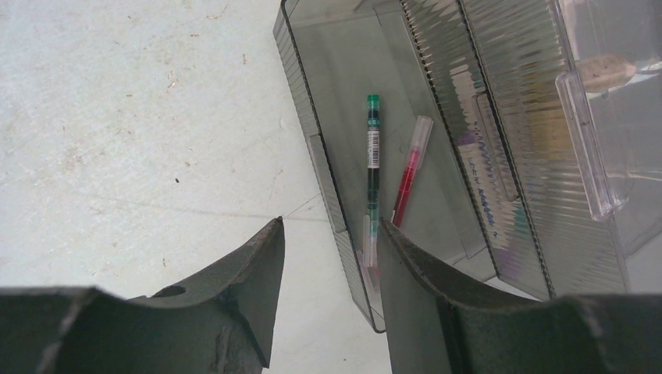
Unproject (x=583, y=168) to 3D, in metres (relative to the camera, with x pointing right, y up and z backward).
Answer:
(0.111, 0.008, -0.148)

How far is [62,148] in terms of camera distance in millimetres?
225

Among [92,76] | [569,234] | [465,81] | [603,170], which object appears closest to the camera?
[603,170]

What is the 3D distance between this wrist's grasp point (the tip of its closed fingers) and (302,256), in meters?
0.140

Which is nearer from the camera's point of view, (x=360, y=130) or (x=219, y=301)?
(x=219, y=301)

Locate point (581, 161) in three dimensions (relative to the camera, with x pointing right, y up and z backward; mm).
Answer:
(109, 11, -147)

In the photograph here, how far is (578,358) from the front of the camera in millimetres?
33

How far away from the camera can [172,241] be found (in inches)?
9.88

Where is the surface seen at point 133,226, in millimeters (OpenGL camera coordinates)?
(-146, -28, -242)

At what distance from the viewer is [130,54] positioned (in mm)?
231

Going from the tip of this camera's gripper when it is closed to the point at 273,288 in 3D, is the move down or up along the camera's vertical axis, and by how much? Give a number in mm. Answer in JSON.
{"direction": "down", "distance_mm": 18}

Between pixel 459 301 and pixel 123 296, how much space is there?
26.2 cm

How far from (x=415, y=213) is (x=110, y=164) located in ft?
0.801

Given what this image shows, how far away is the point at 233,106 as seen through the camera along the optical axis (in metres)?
0.254

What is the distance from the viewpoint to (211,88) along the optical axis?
0.814ft

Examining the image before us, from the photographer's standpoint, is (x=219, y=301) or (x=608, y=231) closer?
(x=219, y=301)

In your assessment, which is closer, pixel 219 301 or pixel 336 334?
pixel 219 301

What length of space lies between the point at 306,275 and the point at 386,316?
17.2 cm

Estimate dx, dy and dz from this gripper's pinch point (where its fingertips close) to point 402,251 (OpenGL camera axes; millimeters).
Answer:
(23, -3, 47)

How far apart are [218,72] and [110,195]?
0.384 ft

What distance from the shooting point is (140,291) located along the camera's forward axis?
0.814ft

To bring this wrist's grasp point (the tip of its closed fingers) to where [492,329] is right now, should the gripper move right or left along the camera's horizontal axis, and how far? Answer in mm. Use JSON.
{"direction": "right", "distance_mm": 24}

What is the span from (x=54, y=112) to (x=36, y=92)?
0.051 feet

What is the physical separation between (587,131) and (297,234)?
20.4cm

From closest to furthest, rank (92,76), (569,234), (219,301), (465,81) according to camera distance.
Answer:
(219,301) → (569,234) → (465,81) → (92,76)

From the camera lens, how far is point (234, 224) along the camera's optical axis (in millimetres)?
263

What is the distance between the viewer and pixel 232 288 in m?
0.075
